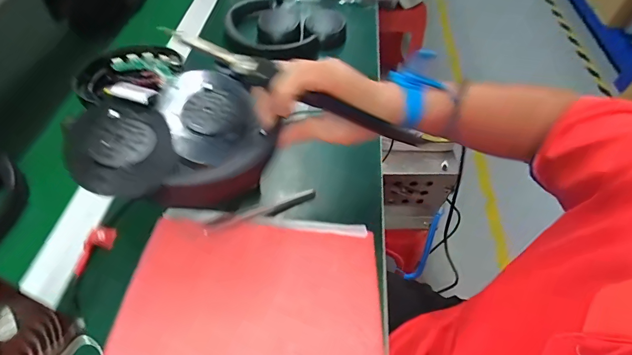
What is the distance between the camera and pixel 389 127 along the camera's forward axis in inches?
11.51

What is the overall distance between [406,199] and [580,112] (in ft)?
1.382

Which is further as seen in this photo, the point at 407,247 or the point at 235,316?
the point at 407,247

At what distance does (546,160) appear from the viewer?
1.056ft

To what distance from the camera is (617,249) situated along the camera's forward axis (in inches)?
8.72

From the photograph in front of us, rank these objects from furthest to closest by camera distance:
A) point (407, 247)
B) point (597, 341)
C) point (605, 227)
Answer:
point (407, 247), point (605, 227), point (597, 341)

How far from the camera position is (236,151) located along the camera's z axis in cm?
27.9

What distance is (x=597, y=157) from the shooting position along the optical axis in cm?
27.1

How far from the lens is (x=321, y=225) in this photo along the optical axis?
1.252ft

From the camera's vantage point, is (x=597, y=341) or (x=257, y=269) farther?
(x=257, y=269)

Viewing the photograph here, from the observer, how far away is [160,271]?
0.331 meters

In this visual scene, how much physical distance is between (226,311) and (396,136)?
0.214 metres

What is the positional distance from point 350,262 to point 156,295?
7.19 inches

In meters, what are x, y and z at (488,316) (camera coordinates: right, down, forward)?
(0.134, 0.108, 0.275)

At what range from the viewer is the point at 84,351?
0.284m

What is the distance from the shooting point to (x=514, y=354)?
22.5cm

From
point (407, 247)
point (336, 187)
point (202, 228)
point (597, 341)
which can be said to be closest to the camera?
point (597, 341)

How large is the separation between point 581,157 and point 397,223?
0.482m

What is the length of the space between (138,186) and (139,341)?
148 mm

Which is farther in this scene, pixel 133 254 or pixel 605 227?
pixel 133 254

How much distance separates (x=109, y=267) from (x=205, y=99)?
8.39 inches

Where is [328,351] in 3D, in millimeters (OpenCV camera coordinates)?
(11, 151, 306)

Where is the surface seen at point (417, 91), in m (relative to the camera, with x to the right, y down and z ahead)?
(0.095, -0.081, 0.331)
